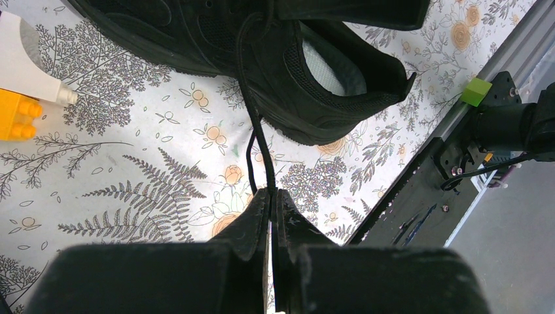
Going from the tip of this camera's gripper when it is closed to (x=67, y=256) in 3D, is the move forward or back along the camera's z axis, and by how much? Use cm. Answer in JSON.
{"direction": "back", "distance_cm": 11.7}

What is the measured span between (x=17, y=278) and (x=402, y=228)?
1.281 ft

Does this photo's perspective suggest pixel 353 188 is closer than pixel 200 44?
No

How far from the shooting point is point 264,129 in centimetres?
28.3

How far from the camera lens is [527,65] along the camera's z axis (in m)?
0.46

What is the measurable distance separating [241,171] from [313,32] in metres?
0.14

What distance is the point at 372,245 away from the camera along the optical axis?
34.7cm

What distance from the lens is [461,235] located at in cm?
41.2

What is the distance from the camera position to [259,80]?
220 mm

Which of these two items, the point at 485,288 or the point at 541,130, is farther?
the point at 485,288

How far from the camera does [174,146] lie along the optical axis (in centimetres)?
25.0

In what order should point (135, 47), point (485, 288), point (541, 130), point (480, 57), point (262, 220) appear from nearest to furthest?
point (262, 220) < point (135, 47) < point (541, 130) < point (480, 57) < point (485, 288)

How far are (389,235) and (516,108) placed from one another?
230mm

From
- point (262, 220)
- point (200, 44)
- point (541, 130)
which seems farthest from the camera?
point (541, 130)

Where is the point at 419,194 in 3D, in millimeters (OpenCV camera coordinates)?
(188, 46, 373)

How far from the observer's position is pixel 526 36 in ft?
1.50

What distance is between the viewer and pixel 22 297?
0.697ft

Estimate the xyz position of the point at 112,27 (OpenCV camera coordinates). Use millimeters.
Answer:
(-123, -98, 206)

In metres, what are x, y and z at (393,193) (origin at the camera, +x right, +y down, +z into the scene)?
(0.146, 0.043, 0.358)

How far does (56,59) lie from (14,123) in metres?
0.06

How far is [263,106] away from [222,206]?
4.03 inches

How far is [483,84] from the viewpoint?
1.283ft

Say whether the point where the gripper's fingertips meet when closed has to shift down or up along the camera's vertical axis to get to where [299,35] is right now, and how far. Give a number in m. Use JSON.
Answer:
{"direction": "up", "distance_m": 0.103}

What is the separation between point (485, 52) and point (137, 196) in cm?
50.6

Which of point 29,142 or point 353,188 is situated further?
point 353,188

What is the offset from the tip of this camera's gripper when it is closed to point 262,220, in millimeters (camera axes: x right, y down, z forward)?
(-3, 2, -54)

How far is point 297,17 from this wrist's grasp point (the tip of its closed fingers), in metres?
0.10
